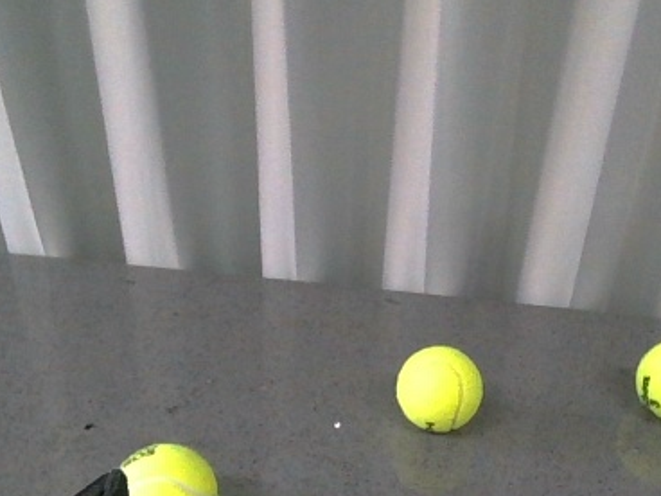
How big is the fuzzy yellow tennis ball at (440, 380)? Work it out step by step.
Physical span ≈ 6.6 cm
Opposite edges: (440, 345), (440, 432)
Span in pixels = 432 - 345 = 87 px
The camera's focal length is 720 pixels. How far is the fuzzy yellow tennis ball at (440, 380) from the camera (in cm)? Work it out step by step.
Depth = focal length · physical span / span in pixels = 720 · 6.6 / 87 = 54.6 cm
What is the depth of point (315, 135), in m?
0.70
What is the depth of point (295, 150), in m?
0.70
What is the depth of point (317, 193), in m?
0.73
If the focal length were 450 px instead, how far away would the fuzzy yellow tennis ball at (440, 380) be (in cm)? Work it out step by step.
Depth = focal length · physical span / span in pixels = 450 · 6.6 / 87 = 34.1 cm
